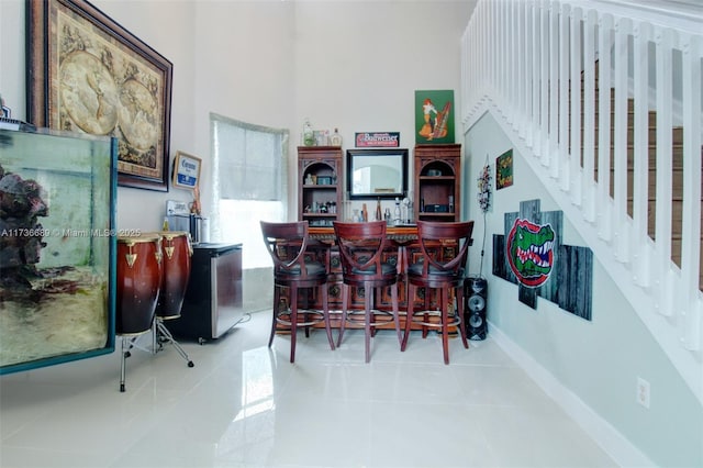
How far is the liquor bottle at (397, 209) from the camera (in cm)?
375.4
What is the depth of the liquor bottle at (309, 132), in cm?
371.9
